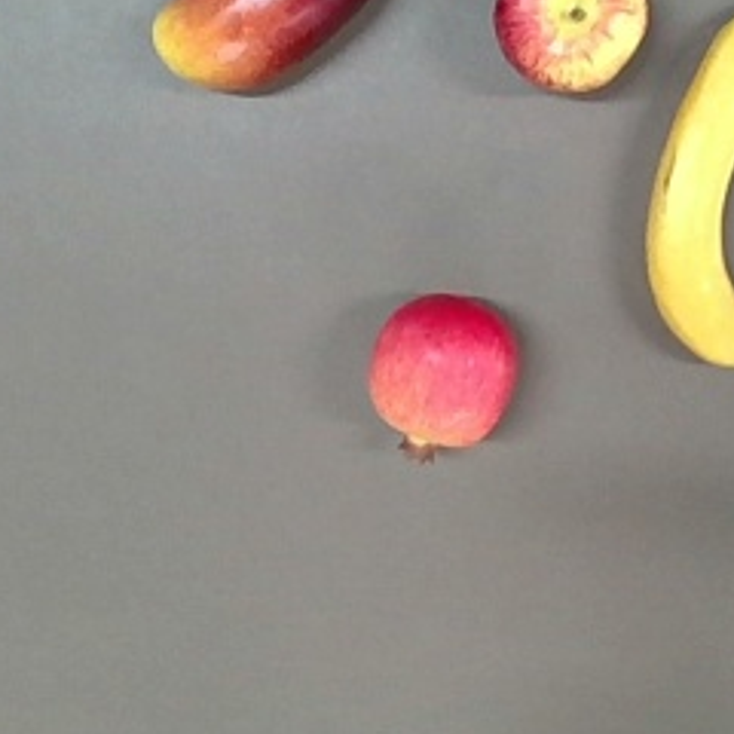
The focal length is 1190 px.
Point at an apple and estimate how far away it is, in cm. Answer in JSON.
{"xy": [567, 19], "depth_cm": 55.3}
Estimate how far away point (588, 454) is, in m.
0.659
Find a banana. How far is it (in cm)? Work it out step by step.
Location: (698, 295)
Endpoints: (713, 37), (731, 364)
Apparent size = √((731 - 713)² + (364 - 37)²) = 327 px
Real size ≈ 16.5 cm
Distance = focal length · real size / apparent size = 1190 · 16.5 / 327 = 60.0 cm
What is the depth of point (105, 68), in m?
0.634
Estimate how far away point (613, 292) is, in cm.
64.1
